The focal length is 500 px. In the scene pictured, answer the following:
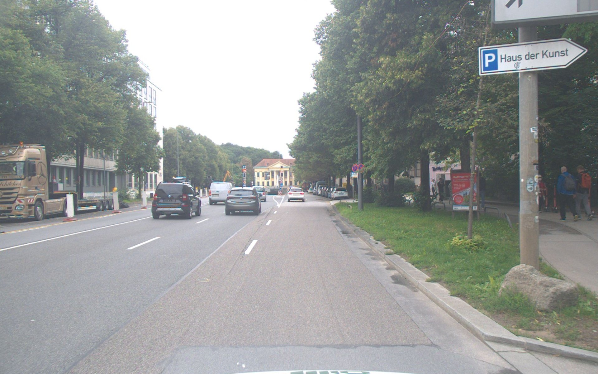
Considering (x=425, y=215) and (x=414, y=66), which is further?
(x=425, y=215)

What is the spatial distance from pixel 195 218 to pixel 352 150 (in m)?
9.49

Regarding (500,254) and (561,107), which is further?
(561,107)

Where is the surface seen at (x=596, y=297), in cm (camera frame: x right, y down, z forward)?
(367, 136, 632)

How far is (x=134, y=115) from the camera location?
44.6 meters

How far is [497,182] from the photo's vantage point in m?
34.5

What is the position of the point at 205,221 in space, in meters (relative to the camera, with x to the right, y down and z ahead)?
(-4.41, 1.61, 22.49)

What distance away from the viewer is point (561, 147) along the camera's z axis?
74.3 ft

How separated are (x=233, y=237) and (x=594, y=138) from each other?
14701mm

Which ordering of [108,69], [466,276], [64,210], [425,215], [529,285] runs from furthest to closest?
[108,69], [64,210], [425,215], [466,276], [529,285]

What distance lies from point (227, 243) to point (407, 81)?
6.58 meters

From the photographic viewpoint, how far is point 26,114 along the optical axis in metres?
30.2

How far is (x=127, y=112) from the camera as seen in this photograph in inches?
1811

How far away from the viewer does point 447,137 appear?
14.5 m

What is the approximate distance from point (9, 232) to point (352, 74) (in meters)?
15.8

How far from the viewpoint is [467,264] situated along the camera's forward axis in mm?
8506

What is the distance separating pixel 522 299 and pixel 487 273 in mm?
2017

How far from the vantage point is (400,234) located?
1331 centimetres

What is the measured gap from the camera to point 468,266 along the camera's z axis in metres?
8.17

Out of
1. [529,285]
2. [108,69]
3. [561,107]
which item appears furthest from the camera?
[108,69]

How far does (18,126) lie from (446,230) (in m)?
28.0

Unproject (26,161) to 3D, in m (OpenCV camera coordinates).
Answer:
(-13.72, -1.05, 24.82)

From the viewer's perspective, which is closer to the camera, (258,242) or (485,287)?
(485,287)
